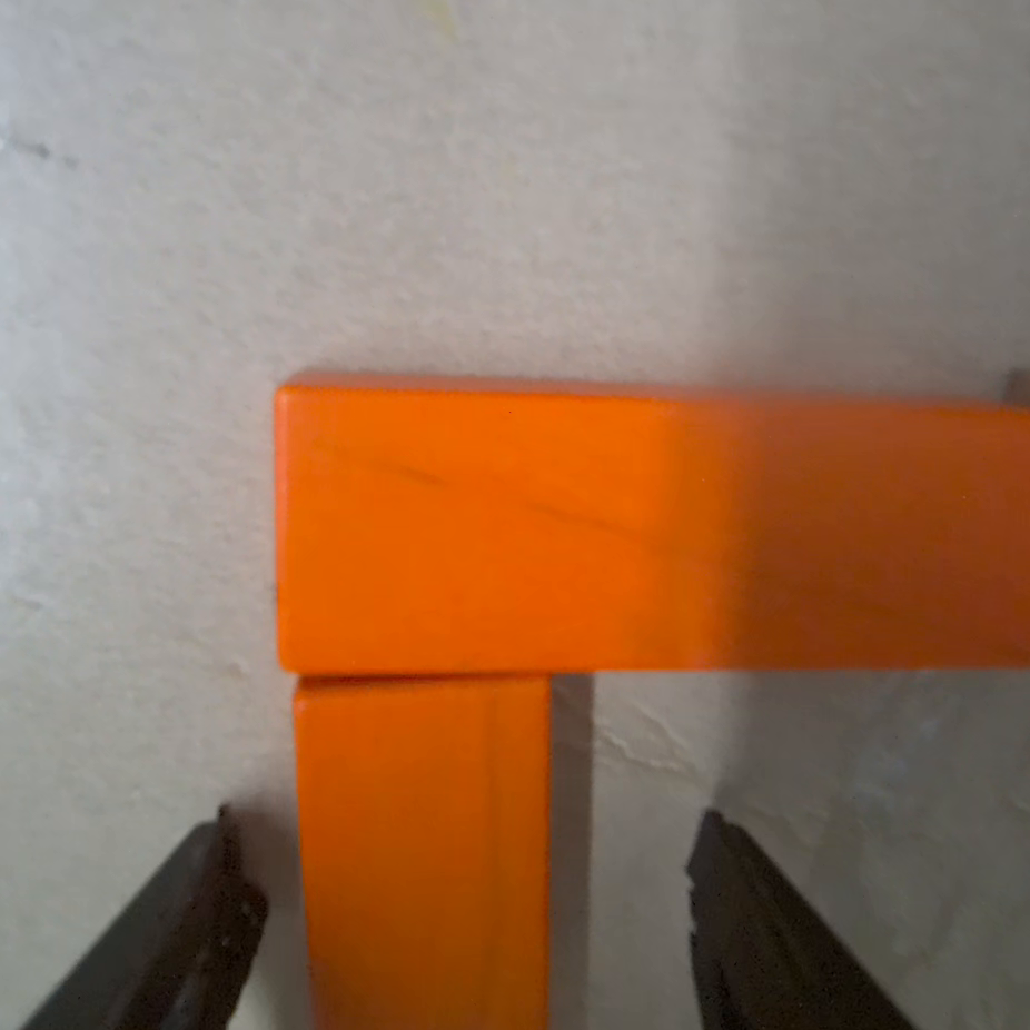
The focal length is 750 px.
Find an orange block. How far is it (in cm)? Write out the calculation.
Pixel: (514, 527)
Endpoints: (677, 388), (677, 669)
Size in pixels = 669 - 388 = 281 px
True size ≈ 2.9 cm
Distance = focal length · true size / size in pixels = 750 · 2.9 / 281 = 7.7 cm
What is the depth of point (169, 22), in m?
0.080
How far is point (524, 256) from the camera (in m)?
0.088
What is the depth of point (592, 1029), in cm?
10.9
